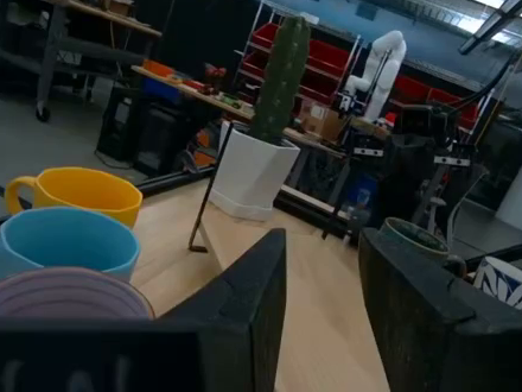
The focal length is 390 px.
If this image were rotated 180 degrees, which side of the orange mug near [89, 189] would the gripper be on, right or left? Left.
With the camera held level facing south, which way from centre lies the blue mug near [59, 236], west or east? East.
